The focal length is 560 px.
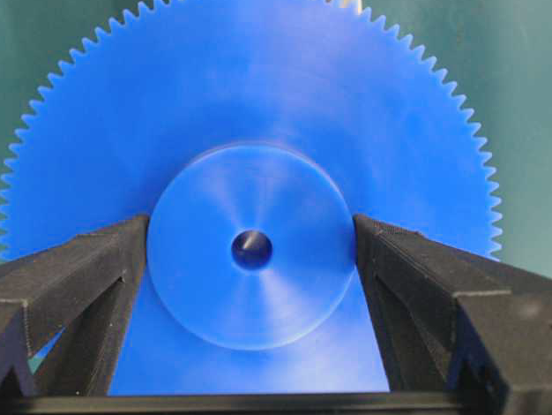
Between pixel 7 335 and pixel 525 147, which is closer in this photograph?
pixel 7 335

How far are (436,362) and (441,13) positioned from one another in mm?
166

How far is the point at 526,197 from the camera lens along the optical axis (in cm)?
25.8

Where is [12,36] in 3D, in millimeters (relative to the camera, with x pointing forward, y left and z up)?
(245, 117, 76)

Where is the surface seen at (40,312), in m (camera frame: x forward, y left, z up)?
(0.100, 0.043, -0.019)

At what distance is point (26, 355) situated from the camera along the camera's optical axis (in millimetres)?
96

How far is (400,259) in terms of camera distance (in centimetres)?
12.1

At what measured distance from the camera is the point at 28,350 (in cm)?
9.6

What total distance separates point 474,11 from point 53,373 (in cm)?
21.4

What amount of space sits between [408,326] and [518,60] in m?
0.160

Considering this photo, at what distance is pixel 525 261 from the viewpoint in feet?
0.877

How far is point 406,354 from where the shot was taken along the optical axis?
13.0cm

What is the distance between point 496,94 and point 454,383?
0.182 meters

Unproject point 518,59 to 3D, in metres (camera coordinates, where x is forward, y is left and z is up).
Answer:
(0.243, -0.105, 0.064)

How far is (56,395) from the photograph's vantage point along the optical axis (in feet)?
0.397

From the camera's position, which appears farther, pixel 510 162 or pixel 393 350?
pixel 510 162

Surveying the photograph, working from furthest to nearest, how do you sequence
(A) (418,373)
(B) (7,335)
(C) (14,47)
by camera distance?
1. (C) (14,47)
2. (A) (418,373)
3. (B) (7,335)

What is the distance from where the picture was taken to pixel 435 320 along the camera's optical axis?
0.339ft

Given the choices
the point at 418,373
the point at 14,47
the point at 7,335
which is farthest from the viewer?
the point at 14,47

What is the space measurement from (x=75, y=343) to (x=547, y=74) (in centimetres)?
21.9

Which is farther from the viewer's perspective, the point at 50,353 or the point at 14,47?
the point at 14,47

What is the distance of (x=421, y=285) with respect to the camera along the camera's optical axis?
0.110m

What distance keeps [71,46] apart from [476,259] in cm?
20.0
